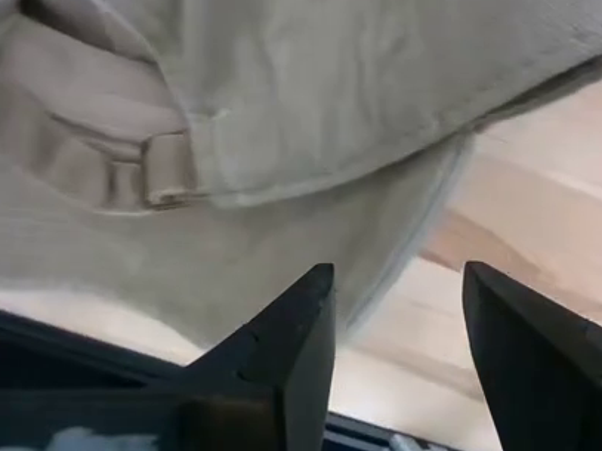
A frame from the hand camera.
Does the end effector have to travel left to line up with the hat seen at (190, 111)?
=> yes
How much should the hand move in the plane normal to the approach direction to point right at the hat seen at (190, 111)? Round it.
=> 6 centimeters to the left, 3 centimeters up
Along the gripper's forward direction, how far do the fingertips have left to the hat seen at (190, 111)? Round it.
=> 4 centimeters
